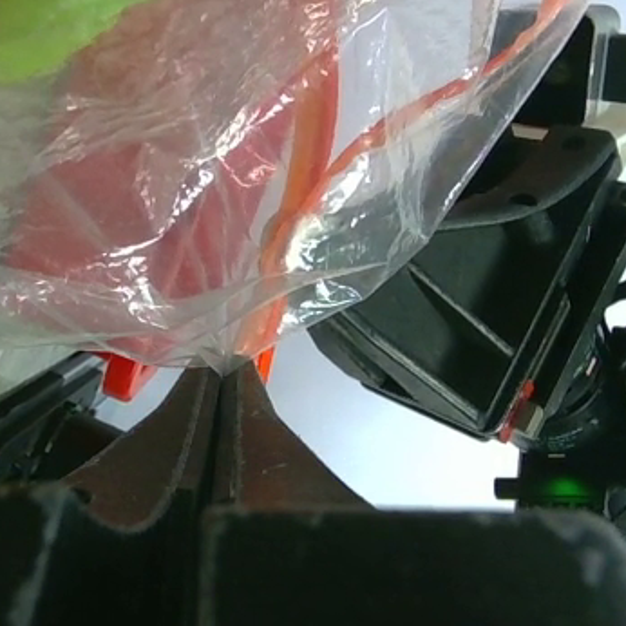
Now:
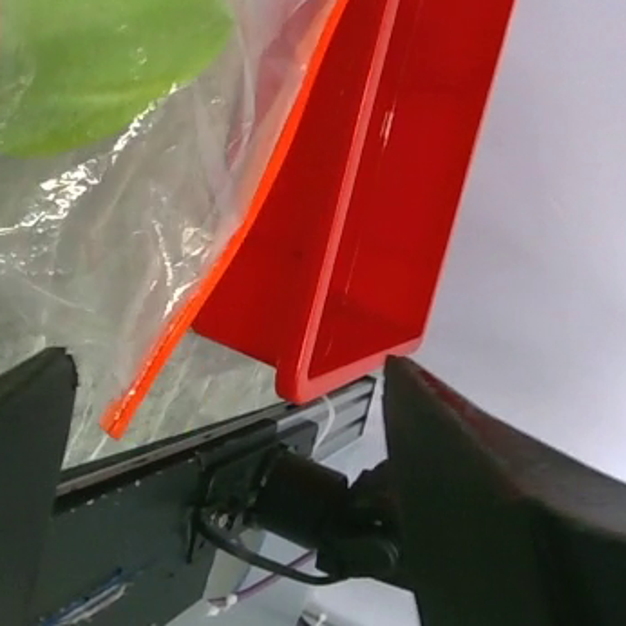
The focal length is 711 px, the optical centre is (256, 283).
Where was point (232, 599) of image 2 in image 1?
hidden
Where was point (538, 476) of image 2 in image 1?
on the gripper
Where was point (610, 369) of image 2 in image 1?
hidden
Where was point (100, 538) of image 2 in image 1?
out of view
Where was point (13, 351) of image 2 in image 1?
out of view
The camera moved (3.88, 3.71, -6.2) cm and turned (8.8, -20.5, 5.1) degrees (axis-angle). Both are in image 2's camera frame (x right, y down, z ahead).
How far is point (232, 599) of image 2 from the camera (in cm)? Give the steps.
Match in image 1: hidden, so can't triangulate
Depth by eye ≈ 56.6 cm
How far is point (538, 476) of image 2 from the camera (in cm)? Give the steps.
Match in image 1: it moves with the camera, so can't triangulate
Depth by eye ≈ 8.4 cm
